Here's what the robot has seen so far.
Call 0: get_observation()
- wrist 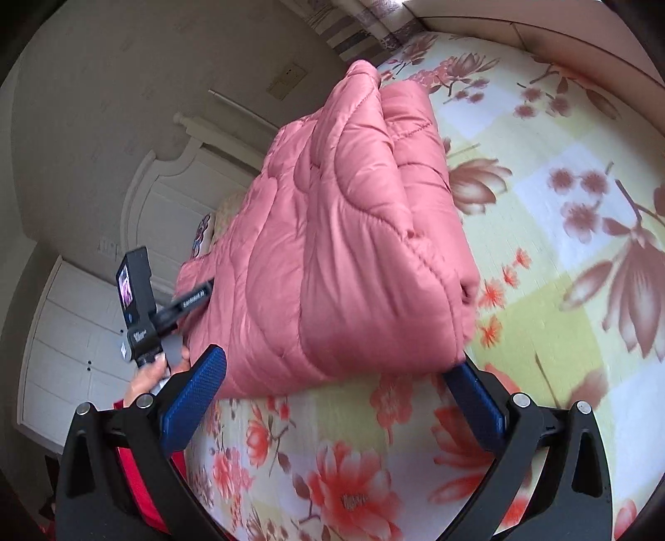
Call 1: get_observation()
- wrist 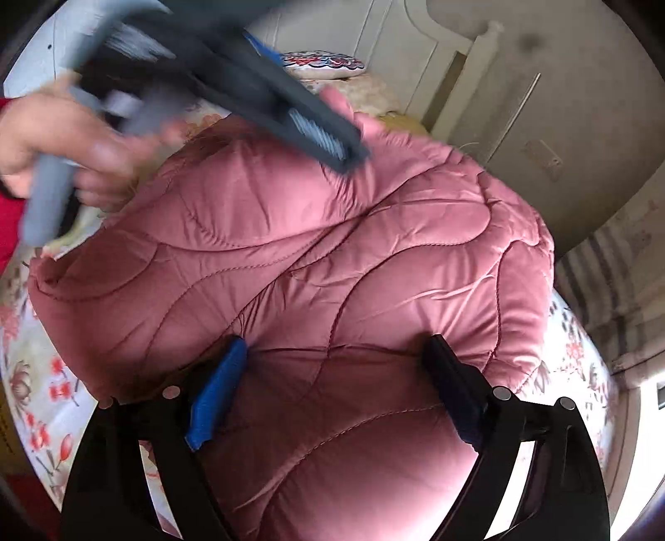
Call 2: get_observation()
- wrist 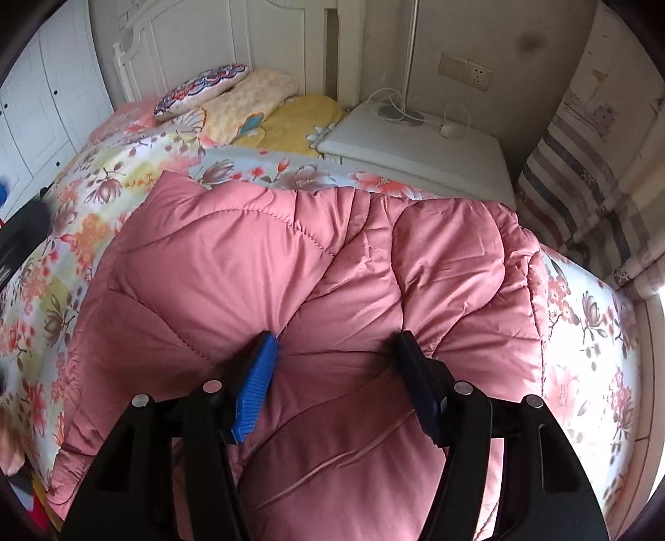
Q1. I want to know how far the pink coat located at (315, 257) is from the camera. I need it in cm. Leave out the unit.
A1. 15.3

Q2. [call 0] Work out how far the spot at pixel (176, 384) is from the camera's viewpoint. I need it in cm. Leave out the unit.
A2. 7.3

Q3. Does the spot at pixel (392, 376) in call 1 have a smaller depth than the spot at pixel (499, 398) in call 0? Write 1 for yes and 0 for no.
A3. 0

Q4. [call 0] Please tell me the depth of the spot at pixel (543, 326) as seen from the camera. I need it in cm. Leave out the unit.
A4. 7.6

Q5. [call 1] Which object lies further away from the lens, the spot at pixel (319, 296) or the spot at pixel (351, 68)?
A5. spot at pixel (351, 68)

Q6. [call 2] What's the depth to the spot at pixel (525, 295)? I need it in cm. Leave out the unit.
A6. 13.0

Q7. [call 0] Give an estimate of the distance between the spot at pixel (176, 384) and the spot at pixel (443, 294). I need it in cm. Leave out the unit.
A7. 9.8

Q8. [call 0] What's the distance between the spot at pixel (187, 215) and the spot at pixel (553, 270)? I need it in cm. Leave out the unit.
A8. 162.9

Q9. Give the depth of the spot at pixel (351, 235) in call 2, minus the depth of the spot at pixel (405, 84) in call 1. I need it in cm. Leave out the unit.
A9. -62.6

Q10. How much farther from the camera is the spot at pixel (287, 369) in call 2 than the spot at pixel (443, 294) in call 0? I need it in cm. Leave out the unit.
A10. 4.9

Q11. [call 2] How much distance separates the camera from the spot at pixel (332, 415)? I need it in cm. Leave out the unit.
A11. 11.3

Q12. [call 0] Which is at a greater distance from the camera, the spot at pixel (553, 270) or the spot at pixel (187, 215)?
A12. spot at pixel (187, 215)

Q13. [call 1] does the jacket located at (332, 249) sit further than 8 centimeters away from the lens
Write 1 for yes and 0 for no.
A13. 1

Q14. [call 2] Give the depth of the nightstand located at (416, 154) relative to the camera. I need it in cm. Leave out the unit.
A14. 58.6

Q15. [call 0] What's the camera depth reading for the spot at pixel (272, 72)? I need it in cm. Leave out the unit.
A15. 79.9

